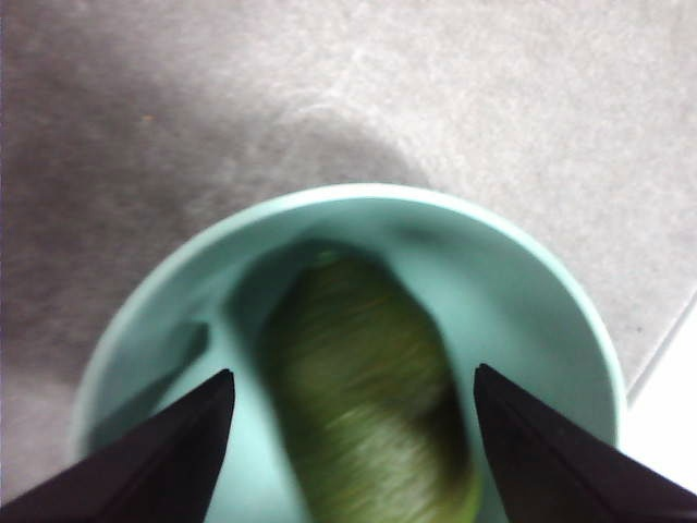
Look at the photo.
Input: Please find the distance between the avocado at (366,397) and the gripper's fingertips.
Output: 0.5 in.
